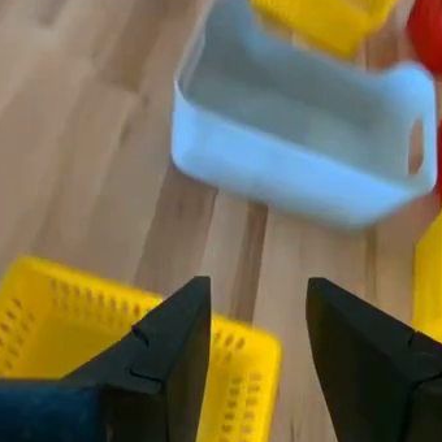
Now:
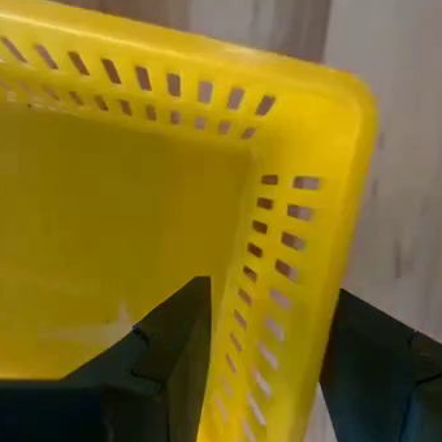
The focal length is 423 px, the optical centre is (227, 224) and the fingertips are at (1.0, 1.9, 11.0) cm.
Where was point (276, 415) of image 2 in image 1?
out of view
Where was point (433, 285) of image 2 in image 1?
out of view
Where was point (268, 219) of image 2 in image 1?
[236, 398]
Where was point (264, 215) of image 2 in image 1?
[234, 396]
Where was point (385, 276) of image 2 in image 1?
out of view
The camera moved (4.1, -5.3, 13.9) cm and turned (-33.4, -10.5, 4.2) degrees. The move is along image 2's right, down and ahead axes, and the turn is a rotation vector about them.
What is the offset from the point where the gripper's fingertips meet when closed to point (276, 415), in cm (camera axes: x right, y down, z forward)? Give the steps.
In image 1: out of view, so can't triangulate
Estimated depth ≈ 9.0 cm
Right of the camera = (x - centre x) * depth / focal length = (276 - 227) * 9.0 / 423 = 1.0 cm
Down from the camera = (y - centre y) * depth / focal length = (415 - 224) * 9.0 / 423 = 4.1 cm
From the fingertips = (right, down, depth) - fingertips = (1.0, 4.1, 9.0) - (1.0, 1.9, 11.0) = (0.0, 2.2, -2.0) cm
If I closed now, would that point be between the fingertips? maybe
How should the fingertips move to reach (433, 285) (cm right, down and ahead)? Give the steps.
In image 1: out of view, so can't triangulate
Estimated depth ≈ 14.7 cm
Right of the camera = (x - centre x) * depth / focal length = (433 - 227) * 14.7 / 423 = 7.2 cm
Down from the camera = (y - centre y) * depth / focal length = (285 - 224) * 14.7 / 423 = 2.1 cm
From the fingertips = (right, down, depth) - fingertips = (7.2, 2.1, 14.7) - (1.0, 1.9, 11.0) = (6.2, 0.2, 3.7) cm
If I closed now, would that point be between the fingertips? no
